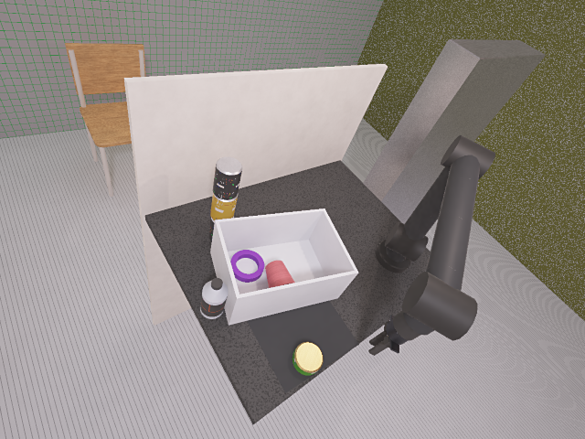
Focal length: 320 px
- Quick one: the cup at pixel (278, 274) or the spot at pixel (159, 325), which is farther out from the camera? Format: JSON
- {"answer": "spot at pixel (159, 325)"}
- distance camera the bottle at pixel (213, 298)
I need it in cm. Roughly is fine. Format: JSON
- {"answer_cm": 86}
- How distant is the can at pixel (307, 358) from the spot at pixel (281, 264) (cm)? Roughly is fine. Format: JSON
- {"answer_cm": 29}
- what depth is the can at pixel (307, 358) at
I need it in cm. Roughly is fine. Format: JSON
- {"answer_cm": 91}
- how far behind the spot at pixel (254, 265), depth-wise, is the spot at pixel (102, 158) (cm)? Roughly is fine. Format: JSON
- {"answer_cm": 91}
